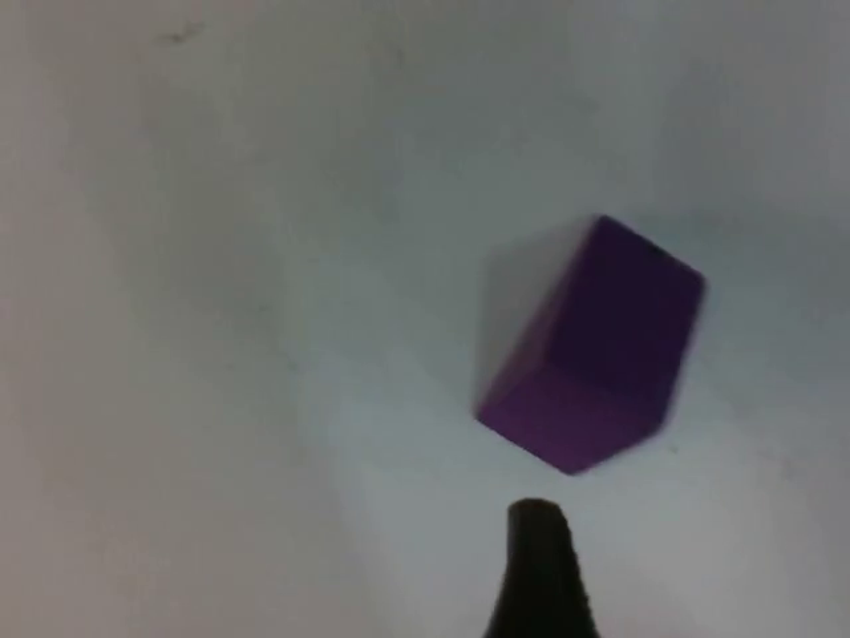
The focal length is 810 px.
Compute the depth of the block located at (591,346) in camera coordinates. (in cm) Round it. 17cm
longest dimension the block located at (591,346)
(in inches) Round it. 2in
